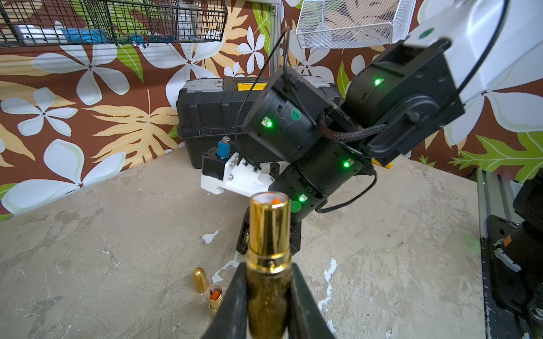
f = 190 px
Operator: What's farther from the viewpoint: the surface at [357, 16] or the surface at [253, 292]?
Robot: the surface at [357, 16]
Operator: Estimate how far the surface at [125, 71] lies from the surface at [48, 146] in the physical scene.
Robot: 22.6 centimeters
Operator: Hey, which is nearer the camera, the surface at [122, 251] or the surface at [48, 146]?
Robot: the surface at [122, 251]
